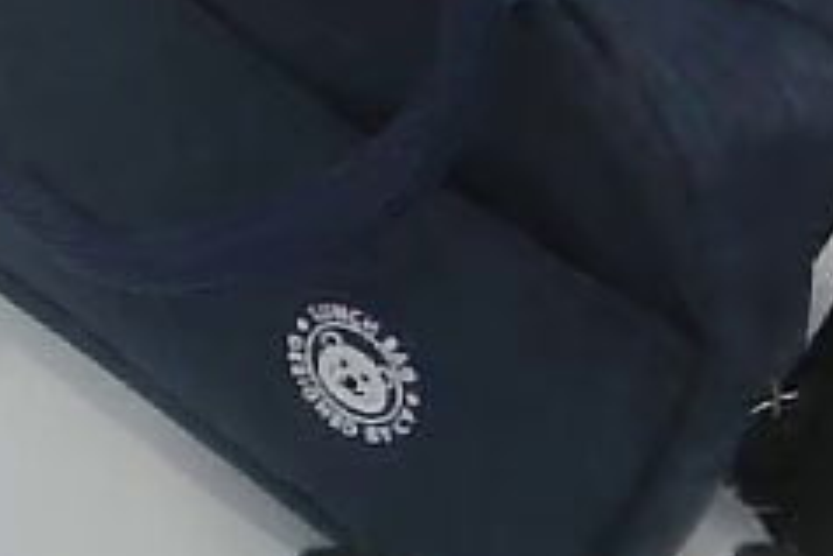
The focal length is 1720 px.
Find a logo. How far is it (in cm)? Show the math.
Pixel: (358, 379)
Opposite edges: (297, 318), (411, 431)
Size in pixels = √((411 - 297)² + (431 - 318)²) = 161 px
Physical size ≈ 3.5 cm
Distance from the camera = focal length × physical size / size in pixels = 1720 × 3.5 / 161 = 37.4 cm
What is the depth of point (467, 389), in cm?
35.9
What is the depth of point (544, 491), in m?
0.360
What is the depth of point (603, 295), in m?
0.325
